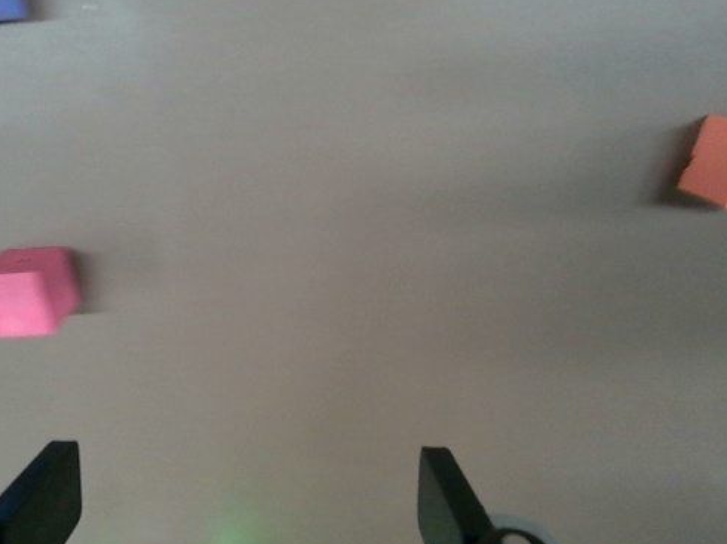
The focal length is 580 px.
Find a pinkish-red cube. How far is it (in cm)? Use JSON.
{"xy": [25, 291], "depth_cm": 47.6}
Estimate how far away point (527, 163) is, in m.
0.485
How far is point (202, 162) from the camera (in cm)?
49.2
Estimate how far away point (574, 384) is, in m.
0.564
